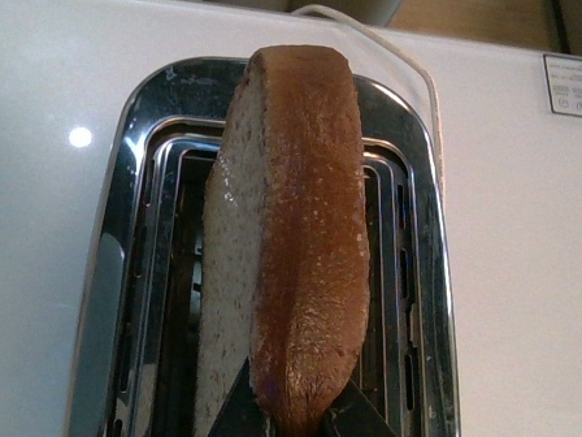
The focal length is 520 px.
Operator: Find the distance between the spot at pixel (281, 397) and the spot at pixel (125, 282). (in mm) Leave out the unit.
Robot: 145
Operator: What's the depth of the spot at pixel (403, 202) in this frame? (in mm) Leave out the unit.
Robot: 245
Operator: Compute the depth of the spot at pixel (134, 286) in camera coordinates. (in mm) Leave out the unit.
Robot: 205
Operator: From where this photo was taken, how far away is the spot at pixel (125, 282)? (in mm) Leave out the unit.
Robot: 204
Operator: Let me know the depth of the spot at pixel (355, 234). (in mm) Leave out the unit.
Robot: 85
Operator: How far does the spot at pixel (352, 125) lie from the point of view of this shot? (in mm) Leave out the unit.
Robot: 94
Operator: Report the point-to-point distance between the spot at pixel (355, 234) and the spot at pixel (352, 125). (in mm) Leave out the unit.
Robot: 21
